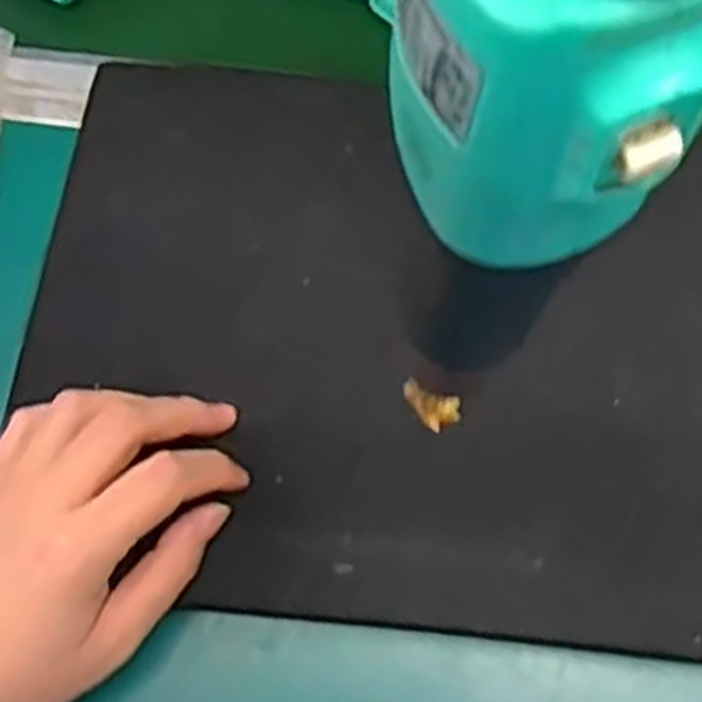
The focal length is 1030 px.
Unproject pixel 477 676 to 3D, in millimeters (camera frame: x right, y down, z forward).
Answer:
(53, 134, 439)

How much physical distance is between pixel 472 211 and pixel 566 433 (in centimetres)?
31.8

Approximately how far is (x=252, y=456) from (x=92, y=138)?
176mm

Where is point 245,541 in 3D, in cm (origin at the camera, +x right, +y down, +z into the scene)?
(-4.2, 7.7, 42.8)

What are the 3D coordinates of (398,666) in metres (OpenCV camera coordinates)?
(0.020, 0.131, 0.442)

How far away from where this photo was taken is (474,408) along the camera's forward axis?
0.451 meters

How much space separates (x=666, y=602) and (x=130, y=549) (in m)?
0.214

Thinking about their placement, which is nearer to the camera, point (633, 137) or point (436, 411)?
point (633, 137)

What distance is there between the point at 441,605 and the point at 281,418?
0.341 feet

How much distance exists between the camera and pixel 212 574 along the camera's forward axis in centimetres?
42.2

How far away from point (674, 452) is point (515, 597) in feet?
0.297

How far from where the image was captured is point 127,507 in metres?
0.385

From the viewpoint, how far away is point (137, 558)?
0.410 m

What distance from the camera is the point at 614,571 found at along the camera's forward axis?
427mm

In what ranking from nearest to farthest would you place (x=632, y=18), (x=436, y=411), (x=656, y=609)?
(x=632, y=18), (x=436, y=411), (x=656, y=609)

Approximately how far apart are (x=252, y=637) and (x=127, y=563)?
0.238 ft

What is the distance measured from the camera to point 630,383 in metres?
0.445

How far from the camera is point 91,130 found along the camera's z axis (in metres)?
0.496

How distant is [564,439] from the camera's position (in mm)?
446

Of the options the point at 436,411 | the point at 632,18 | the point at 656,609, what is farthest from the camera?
the point at 656,609

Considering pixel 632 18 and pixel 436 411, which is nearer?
pixel 632 18

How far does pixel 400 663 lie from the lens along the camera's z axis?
442 mm
